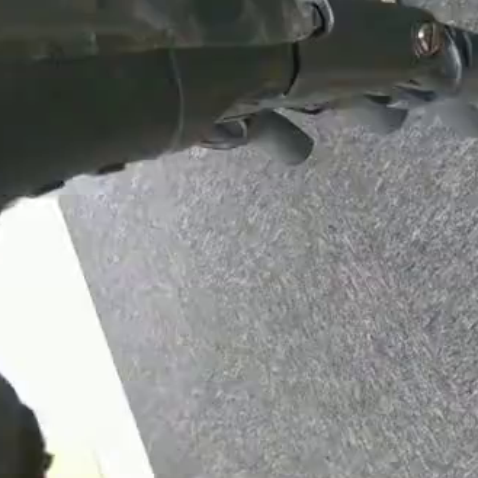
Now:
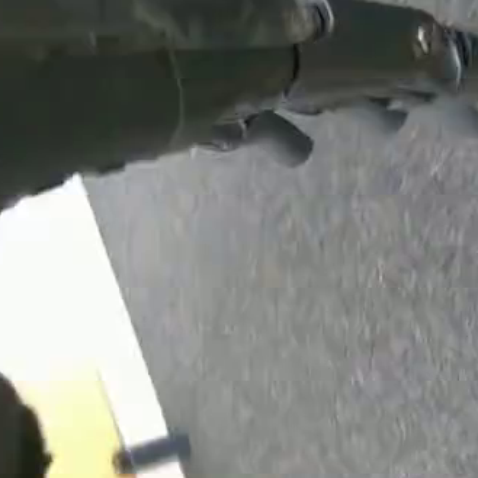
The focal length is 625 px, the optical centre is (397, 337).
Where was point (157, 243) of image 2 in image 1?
[151, 311]
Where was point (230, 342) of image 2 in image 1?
[223, 406]
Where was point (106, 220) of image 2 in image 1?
[101, 289]
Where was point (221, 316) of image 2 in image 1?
[214, 380]
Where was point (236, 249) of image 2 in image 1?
[227, 314]
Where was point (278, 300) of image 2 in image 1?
[269, 363]
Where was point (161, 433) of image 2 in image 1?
out of view
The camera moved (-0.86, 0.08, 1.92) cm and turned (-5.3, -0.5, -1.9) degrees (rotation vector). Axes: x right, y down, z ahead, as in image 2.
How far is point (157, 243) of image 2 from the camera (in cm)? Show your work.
Match in image 1: (151, 311)
Lens distortion: small
Without the rotation = (151, 311) rotated by (5.3, 0.5, 1.9) degrees = (157, 245)
Shift in y = 245 - 243 = 2 px, too small to triangulate
Depth ≈ 125.3 cm
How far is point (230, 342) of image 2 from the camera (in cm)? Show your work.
Match in image 1: (223, 406)
Lens distortion: small
Without the rotation = (223, 406) rotated by (5.3, 0.5, 1.9) degrees = (229, 342)
Shift in x = 229 - 230 = -1 px, too small to triangulate
Depth ≈ 109.8 cm
